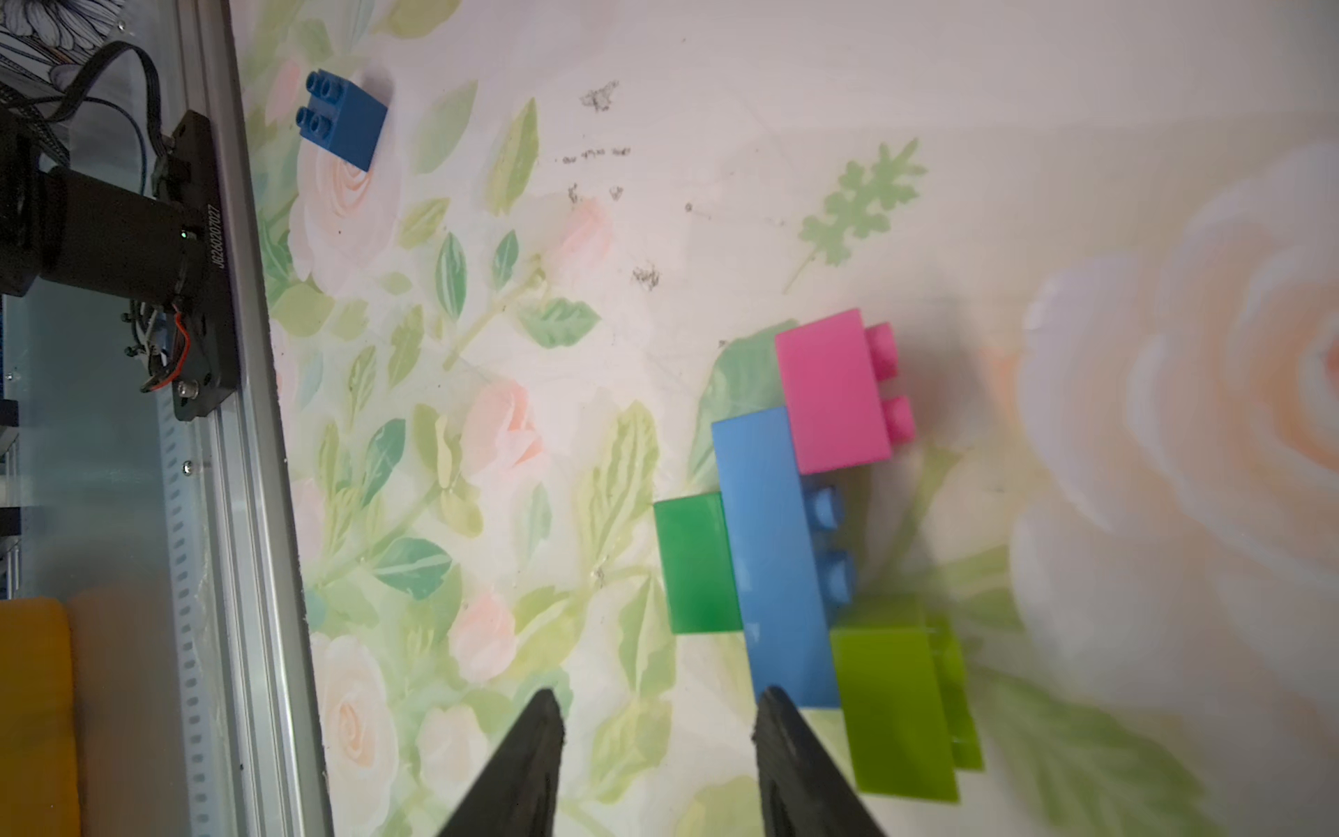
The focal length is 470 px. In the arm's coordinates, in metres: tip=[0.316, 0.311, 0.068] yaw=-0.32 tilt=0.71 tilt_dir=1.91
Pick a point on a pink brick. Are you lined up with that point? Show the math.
Pink brick: at (833, 392)
Where the gripper would land if lowered straight down: (724, 645)
Error right in the image ~ 0.031 m
Error up in the image ~ 0.063 m
Image right, in the arm's axes = (cos(yaw), sin(yaw)) = (cos(-0.32), sin(-0.32)) = (0.949, -0.315)
Image up, in the arm's axes = (-sin(yaw), cos(yaw)) = (0.315, 0.949)
Move = error right * image right + error up * image up = 0.031 * (0.949, -0.315) + 0.063 * (0.315, 0.949) = (0.049, 0.050) m
Target = tip + move = (0.316, 0.311) + (0.049, 0.050) = (0.365, 0.361) m
Distance to move = sqrt(0.049**2 + 0.050**2) = 0.070 m
Lined up (within 0.02 m)? 0.070 >= 0.02, so no
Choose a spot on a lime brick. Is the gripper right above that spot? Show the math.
Lime brick: at (899, 709)
Where the gripper would land if lowered straight down: (724, 645)
Error right in the image ~ 0.043 m
Error up in the image ~ -0.004 m
Image right, in the arm's axes = (cos(yaw), sin(yaw)) = (cos(-0.32), sin(-0.32)) = (0.949, -0.315)
Image up, in the arm's axes = (-sin(yaw), cos(yaw)) = (0.315, 0.949)
Move = error right * image right + error up * image up = 0.043 * (0.949, -0.315) + (-0.004) * (0.315, 0.949) = (0.040, -0.017) m
Target = tip + move = (0.316, 0.311) + (0.040, -0.017) = (0.356, 0.294) m
Distance to move = sqrt(0.040**2 + (-0.017)**2) = 0.043 m
Lined up (within 0.02 m)? 0.043 >= 0.02, so no
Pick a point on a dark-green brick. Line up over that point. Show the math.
Dark-green brick: at (697, 561)
Where the gripper would land if lowered straight down: (724, 645)
Error right in the image ~ -0.007 m
Error up in the image ~ 0.021 m
Image right, in the arm's axes = (cos(yaw), sin(yaw)) = (cos(-0.32), sin(-0.32)) = (0.949, -0.315)
Image up, in the arm's axes = (-sin(yaw), cos(yaw)) = (0.315, 0.949)
Move = error right * image right + error up * image up = -0.007 * (0.949, -0.315) + 0.021 * (0.315, 0.949) = (0.000, 0.022) m
Target = tip + move = (0.316, 0.311) + (0.000, 0.022) = (0.316, 0.333) m
Distance to move = sqrt(0.000**2 + 0.022**2) = 0.022 m
Already lined up (within 0.02 m)? 0.022 >= 0.02, so no
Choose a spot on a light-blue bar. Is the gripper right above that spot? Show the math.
Light-blue bar: at (775, 552)
Where the gripper would land if lowered straight down: (724, 645)
Error right in the image ~ 0.016 m
Error up in the image ~ 0.026 m
Image right, in the arm's axes = (cos(yaw), sin(yaw)) = (cos(-0.32), sin(-0.32)) = (0.949, -0.315)
Image up, in the arm's axes = (-sin(yaw), cos(yaw)) = (0.315, 0.949)
Move = error right * image right + error up * image up = 0.016 * (0.949, -0.315) + 0.026 * (0.315, 0.949) = (0.023, 0.020) m
Target = tip + move = (0.316, 0.311) + (0.023, 0.020) = (0.339, 0.331) m
Distance to move = sqrt(0.023**2 + 0.020**2) = 0.030 m
Lined up (within 0.02 m)? 0.030 >= 0.02, so no
